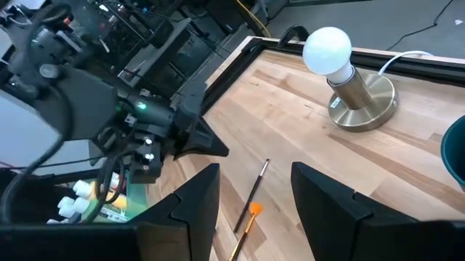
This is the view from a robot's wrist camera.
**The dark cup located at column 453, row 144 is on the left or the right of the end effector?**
Relative to my fingers, the dark cup located at column 453, row 144 is on my right.

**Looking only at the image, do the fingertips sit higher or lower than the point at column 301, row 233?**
In the image, the fingertips appear higher than the point at column 301, row 233.

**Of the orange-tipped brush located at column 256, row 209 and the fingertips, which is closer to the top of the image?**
The fingertips are closer to the top edge than the orange-tipped brush located at column 256, row 209.

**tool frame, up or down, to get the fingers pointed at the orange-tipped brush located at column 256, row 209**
In the end effector's frame, the vertical direction toward the orange-tipped brush located at column 256, row 209 is down.

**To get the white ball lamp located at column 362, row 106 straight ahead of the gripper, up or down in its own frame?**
For pointing at the white ball lamp located at column 362, row 106, the required vertical shift in the gripper's own frame is down.

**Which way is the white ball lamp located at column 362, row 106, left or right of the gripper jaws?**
Measured against the claw, the white ball lamp located at column 362, row 106 lies right.

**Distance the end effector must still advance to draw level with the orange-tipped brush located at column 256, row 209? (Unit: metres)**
The remaining forward travel before the fingers are even with the orange-tipped brush located at column 256, row 209 is 0.221 metres.

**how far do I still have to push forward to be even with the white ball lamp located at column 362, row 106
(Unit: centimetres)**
Measured along the approach axis, the fingertips are short of the white ball lamp located at column 362, row 106 by 23.7 centimetres.

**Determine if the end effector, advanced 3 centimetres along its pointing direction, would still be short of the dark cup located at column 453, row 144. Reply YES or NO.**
YES.

